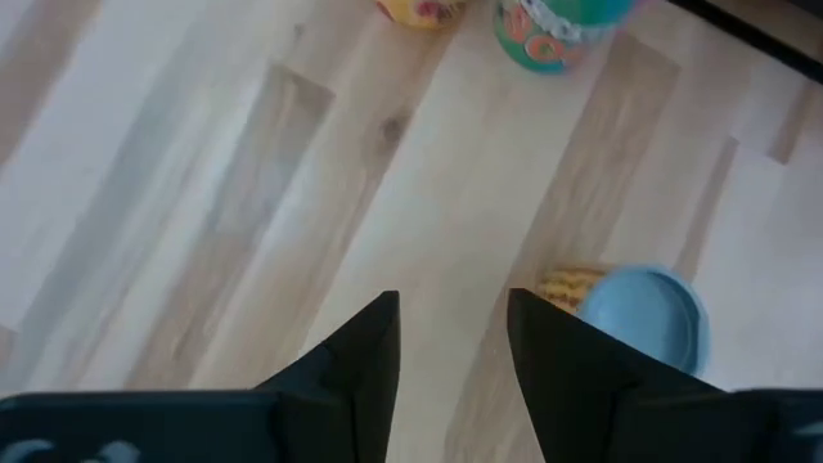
Input: the blue lid less than 4 in from the end effector fingertips
Output: No.
